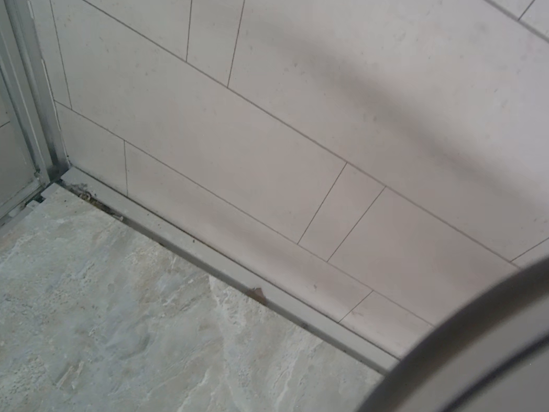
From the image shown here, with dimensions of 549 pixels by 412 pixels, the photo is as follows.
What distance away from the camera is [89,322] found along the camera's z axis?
0.35 m

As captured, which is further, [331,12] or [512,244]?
[512,244]

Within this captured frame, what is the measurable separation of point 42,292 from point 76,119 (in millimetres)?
173

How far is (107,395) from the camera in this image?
0.32 m

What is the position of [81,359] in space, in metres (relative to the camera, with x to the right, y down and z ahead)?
(-0.176, 0.134, 0.329)

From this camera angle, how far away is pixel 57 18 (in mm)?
330

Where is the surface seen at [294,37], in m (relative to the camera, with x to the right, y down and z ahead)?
(0.015, -0.105, 0.249)

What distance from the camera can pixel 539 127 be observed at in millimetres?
211

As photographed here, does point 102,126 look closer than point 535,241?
No

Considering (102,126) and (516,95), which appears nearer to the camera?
(516,95)

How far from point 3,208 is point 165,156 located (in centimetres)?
19.7

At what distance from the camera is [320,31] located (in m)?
0.24

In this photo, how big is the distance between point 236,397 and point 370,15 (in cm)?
32.8

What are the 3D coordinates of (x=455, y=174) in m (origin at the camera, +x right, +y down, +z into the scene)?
(0.136, -0.021, 0.256)

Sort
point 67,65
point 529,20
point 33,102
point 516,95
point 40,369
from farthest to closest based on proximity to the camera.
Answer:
point 33,102
point 67,65
point 40,369
point 516,95
point 529,20

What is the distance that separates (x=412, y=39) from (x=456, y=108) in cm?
5.1

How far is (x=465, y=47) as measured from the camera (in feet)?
0.67

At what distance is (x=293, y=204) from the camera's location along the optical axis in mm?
350

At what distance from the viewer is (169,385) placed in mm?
335

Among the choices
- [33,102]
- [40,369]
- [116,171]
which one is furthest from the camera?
[116,171]

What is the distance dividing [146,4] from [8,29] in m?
0.14

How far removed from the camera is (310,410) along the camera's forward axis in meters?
0.35

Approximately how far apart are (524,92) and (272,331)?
0.31 meters
